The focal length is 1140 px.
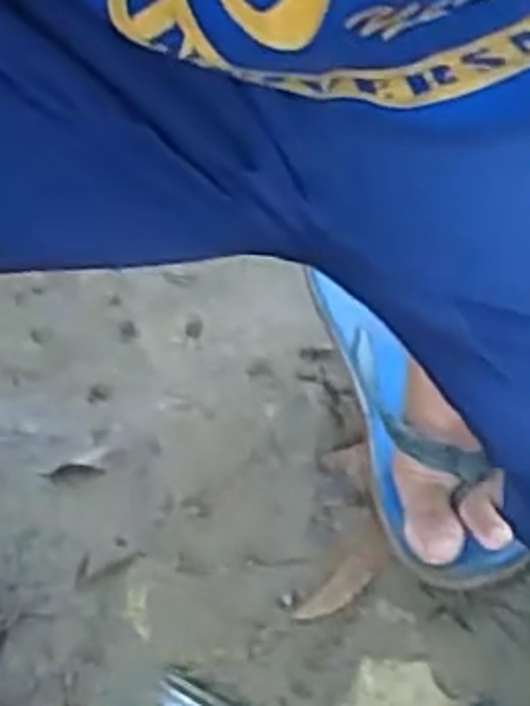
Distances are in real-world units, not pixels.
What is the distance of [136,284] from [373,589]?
0.295 m

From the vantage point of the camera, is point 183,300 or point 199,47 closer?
point 199,47

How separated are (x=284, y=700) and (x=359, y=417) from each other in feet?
0.651

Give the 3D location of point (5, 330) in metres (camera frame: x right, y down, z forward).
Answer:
(-0.175, -0.014, 0.788)

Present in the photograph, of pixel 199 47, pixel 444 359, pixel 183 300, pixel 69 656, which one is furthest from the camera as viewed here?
pixel 183 300

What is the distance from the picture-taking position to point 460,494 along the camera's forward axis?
2.127 ft

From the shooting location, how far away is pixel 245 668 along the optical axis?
0.594m

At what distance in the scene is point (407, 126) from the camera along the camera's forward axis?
380mm

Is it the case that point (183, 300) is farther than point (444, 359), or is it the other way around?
point (183, 300)

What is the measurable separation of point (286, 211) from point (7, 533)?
33.2cm

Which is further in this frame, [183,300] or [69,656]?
[183,300]

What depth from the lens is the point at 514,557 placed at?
0.637m

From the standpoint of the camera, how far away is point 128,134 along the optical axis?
0.380 m

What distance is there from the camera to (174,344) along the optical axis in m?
0.777

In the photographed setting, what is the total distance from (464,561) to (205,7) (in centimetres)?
40.3

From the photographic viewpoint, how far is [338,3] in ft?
0.919

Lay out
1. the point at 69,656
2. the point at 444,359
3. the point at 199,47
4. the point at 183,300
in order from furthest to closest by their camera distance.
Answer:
the point at 183,300 > the point at 69,656 > the point at 444,359 > the point at 199,47

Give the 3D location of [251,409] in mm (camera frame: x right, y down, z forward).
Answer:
(-8, 37, 727)

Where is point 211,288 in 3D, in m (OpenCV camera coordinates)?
(-0.037, -0.045, 0.808)

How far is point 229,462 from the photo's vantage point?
2.280 feet

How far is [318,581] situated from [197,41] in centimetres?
38.9

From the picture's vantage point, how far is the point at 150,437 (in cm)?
71.5

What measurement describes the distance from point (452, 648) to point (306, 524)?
0.379 feet
